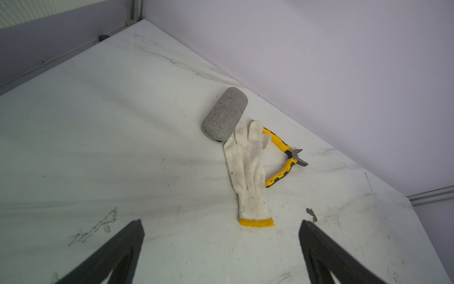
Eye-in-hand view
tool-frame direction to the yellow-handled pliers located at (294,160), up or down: down
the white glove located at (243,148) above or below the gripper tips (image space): above
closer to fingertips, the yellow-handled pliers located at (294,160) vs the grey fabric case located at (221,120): the grey fabric case
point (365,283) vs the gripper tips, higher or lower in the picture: lower
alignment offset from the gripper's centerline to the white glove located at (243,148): 46 mm to the right; 75 mm down
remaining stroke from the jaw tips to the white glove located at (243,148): 226 mm
